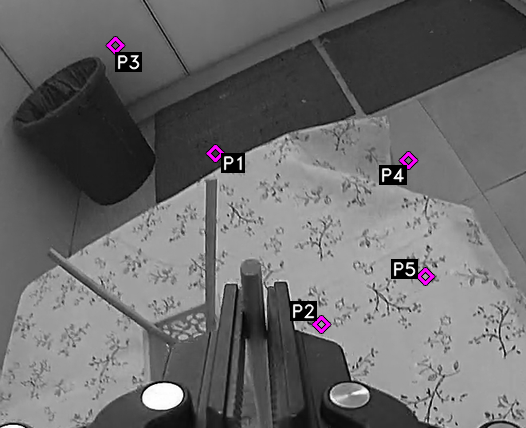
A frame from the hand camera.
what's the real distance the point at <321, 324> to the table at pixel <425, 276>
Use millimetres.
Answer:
110 millimeters
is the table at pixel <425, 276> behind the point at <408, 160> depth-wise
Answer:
No
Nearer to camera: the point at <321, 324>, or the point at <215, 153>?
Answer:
The point at <321, 324>
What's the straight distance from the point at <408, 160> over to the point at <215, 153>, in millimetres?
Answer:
465 millimeters
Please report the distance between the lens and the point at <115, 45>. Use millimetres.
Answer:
1185 millimeters
